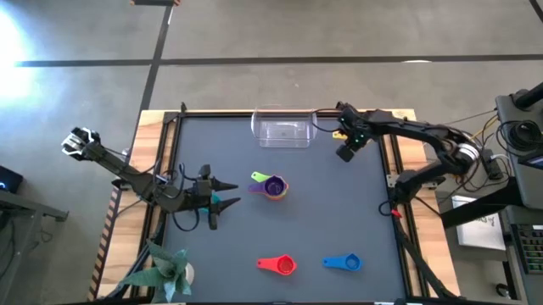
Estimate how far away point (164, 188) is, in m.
0.662
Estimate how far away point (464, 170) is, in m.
0.663
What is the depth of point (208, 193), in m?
0.700
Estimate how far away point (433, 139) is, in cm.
68.7
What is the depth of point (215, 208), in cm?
74.1
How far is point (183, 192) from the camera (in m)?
0.744
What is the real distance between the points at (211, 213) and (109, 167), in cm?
29.4
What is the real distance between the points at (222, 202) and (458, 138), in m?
0.648
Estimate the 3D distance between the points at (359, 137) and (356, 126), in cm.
6.7
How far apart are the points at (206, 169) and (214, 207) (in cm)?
11.6
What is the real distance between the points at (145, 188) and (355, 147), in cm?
70.6
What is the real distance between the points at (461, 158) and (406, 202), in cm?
31.5
